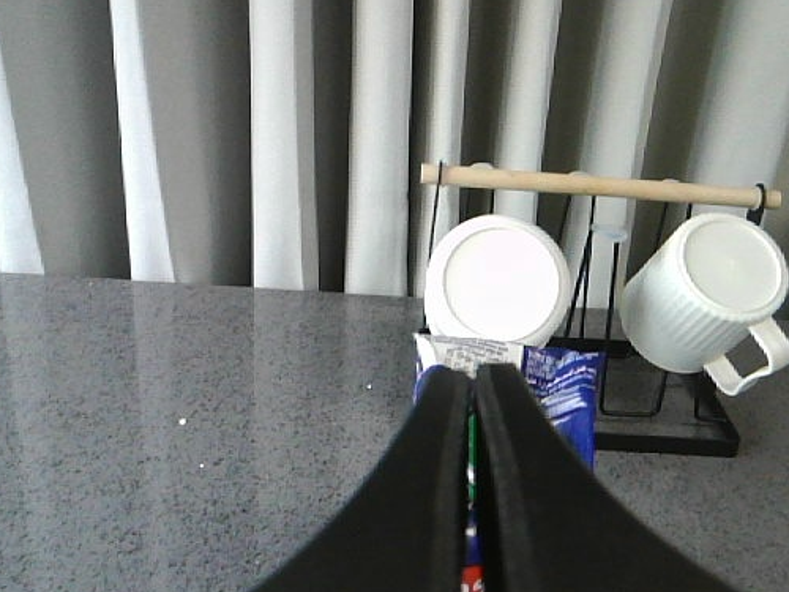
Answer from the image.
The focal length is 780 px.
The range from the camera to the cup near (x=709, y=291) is 462 mm.
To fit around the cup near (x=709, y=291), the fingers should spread 97 mm.
